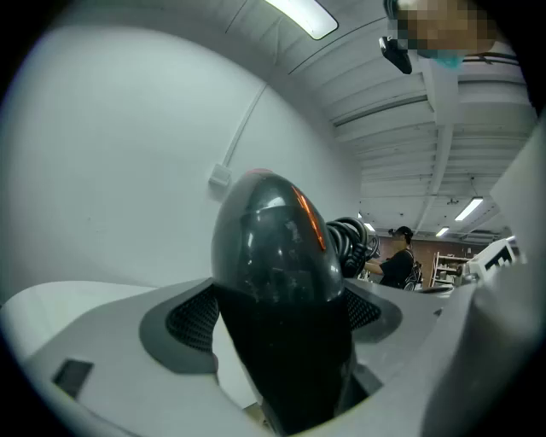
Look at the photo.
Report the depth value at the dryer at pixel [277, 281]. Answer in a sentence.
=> The range from the camera to the dryer at pixel [277, 281] is 84mm.
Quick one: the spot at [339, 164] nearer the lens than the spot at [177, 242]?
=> no
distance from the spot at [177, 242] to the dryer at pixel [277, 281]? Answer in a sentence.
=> The distance of the spot at [177, 242] from the dryer at pixel [277, 281] is about 593mm.
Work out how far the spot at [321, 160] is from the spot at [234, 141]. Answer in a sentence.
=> The 3D distance between the spot at [321, 160] and the spot at [234, 141] comes to 879mm.
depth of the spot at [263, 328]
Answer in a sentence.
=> From where the picture was taken, the spot at [263, 328] is about 79mm away.
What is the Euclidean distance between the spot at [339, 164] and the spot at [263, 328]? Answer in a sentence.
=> The distance of the spot at [339, 164] from the spot at [263, 328] is about 1745mm.
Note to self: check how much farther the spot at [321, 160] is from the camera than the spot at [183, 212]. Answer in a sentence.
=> The distance from the camera to the spot at [321, 160] exceeds that to the spot at [183, 212] by 662mm.
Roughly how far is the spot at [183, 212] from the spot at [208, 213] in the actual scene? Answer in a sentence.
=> The vector from the spot at [183, 212] to the spot at [208, 213] has a length of 113mm.
